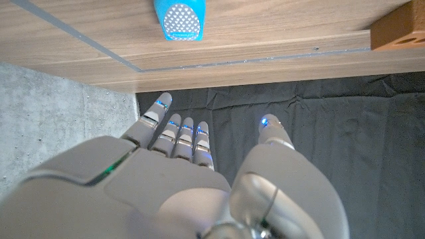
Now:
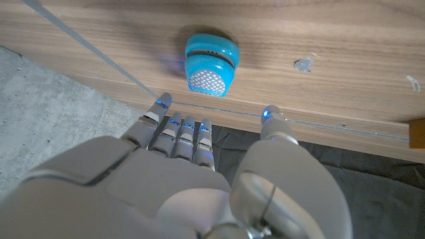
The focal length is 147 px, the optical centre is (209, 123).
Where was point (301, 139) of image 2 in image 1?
[284, 78]
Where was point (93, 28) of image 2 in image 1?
out of view
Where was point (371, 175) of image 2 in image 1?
[347, 97]
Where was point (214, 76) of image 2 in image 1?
[186, 10]
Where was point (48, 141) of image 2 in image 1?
[40, 140]
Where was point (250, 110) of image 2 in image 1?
[231, 57]
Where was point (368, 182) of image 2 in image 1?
[346, 104]
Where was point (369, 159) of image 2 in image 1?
[345, 83]
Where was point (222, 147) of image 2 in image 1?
[212, 108]
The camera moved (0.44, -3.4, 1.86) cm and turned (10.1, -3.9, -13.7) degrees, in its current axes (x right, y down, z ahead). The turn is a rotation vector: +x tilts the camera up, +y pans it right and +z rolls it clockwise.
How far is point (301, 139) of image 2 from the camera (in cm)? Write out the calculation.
Same point in image 1: (284, 78)
Lens distortion: small, but non-square pixels can throw off triangulation
Estimated depth ≈ 51.9 cm
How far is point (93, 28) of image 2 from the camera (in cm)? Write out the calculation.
Same point in image 1: out of view, so can't triangulate
Estimated depth ≈ 16.1 cm
